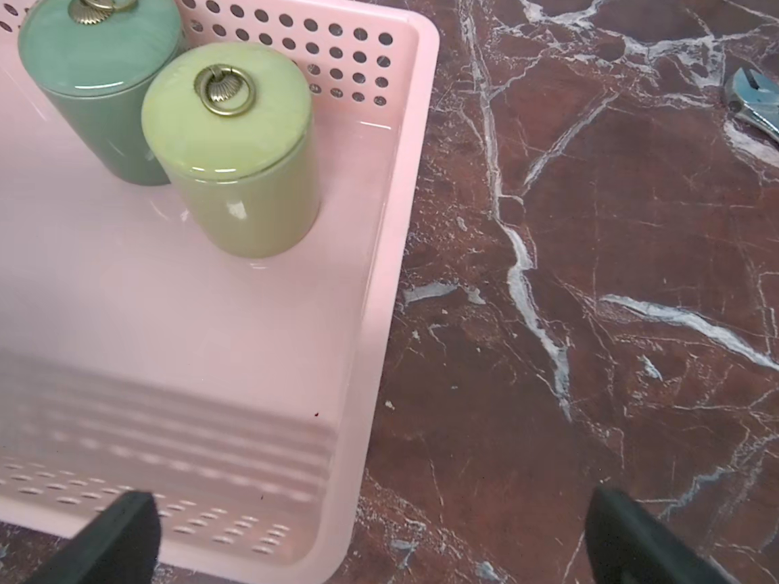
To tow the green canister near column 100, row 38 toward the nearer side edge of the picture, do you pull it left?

yes

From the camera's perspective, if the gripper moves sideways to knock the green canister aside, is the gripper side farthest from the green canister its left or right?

right

